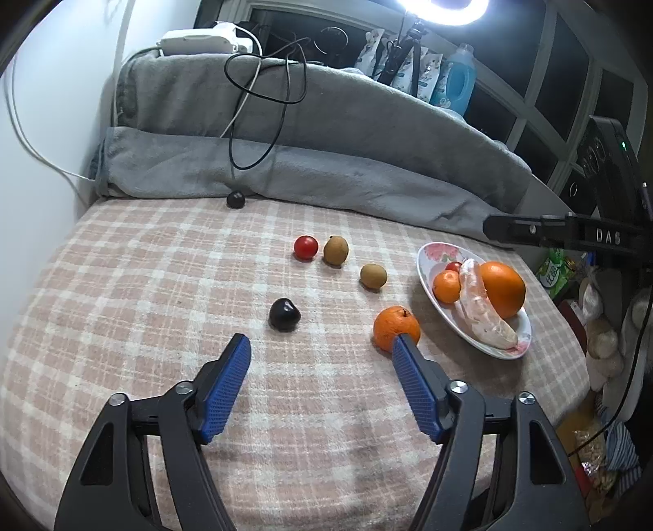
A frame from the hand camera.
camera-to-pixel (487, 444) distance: 14.2 centimeters
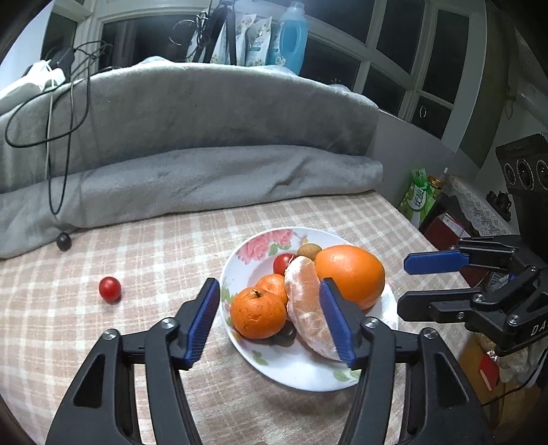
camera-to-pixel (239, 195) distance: 30.1 centimeters
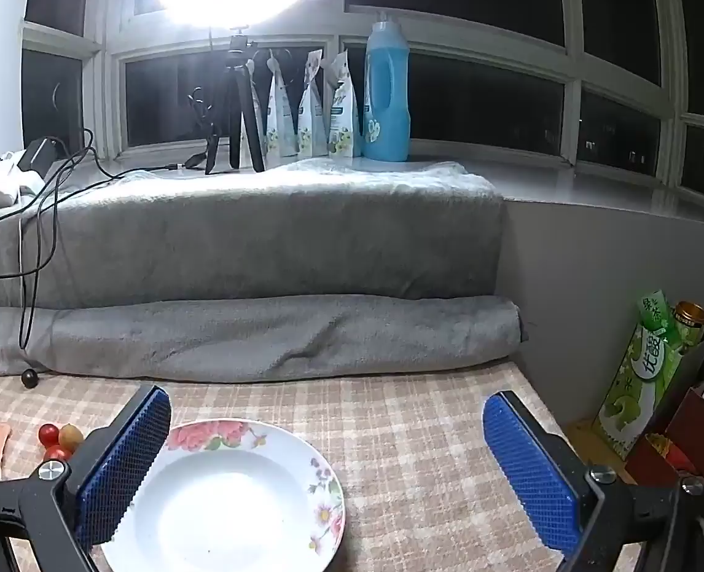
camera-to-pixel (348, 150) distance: 72.1 centimeters
